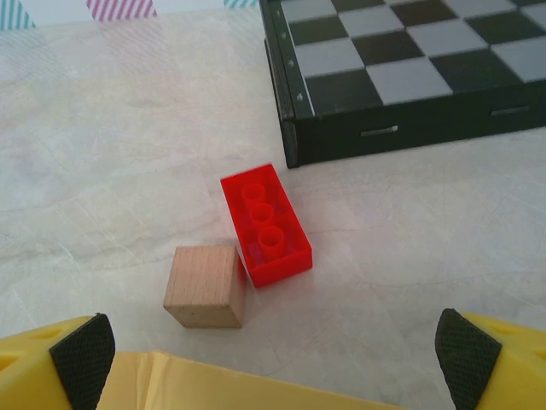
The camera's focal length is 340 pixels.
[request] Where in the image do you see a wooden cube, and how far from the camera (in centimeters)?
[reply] 205,286, 15 centimeters
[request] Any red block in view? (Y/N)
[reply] Y
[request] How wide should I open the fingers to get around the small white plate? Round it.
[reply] Can't see any small white plate
